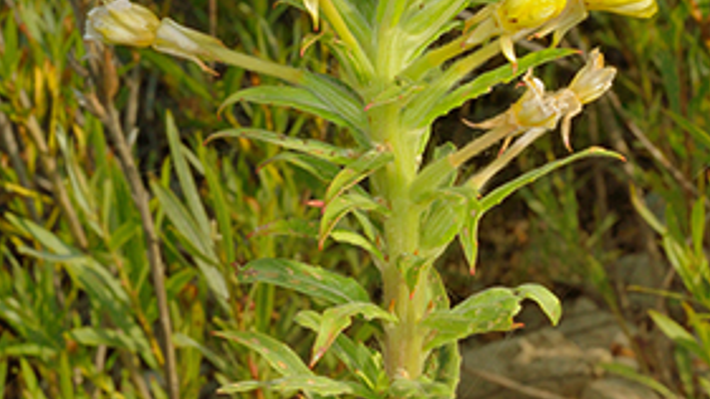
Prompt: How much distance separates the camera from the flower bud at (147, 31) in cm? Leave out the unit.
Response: 48.4

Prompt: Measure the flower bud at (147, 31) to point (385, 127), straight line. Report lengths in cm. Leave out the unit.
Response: 7.2

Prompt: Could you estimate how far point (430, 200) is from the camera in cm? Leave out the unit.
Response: 47.3

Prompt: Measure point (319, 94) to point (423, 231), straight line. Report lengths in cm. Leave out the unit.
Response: 4.8

